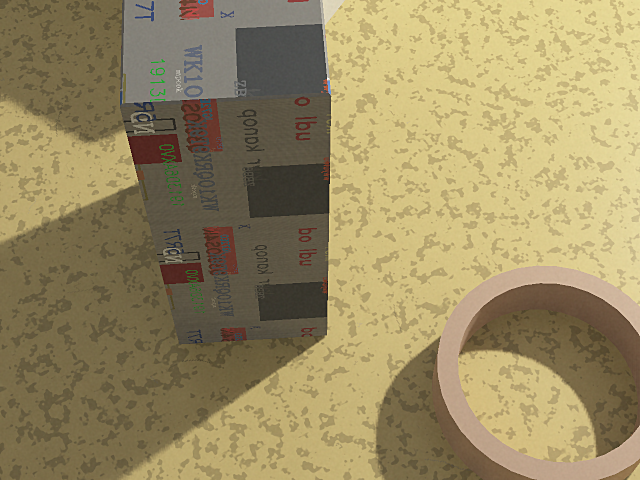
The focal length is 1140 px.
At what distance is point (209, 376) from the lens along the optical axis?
47.0cm

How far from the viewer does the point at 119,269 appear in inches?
19.48

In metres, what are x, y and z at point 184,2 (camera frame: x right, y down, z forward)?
(-0.042, -0.073, 0.352)

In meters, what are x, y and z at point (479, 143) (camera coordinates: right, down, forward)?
(0.074, -0.045, 0.528)

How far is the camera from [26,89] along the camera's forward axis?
1.783 feet

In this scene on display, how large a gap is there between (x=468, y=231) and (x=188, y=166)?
0.180 metres

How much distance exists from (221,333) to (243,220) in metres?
0.090

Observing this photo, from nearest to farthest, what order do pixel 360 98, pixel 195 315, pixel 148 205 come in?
pixel 148 205 → pixel 195 315 → pixel 360 98

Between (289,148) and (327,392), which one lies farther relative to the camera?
(327,392)

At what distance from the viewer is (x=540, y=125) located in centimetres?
53.3

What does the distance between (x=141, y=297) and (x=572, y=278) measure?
181 mm

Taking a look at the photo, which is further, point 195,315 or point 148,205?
point 195,315

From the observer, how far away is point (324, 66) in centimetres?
33.9

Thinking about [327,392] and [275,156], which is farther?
[327,392]

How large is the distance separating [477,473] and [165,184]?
0.575 feet

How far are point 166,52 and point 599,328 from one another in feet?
0.764

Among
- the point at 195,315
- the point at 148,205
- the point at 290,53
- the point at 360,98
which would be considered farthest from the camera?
the point at 360,98

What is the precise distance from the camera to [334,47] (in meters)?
0.557

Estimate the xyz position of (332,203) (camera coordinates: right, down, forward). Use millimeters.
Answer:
(6, -16, 512)

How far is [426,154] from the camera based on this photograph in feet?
1.723

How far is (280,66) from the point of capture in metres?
0.339

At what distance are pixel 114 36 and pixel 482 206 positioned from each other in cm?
20.0

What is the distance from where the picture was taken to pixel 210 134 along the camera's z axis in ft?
1.141
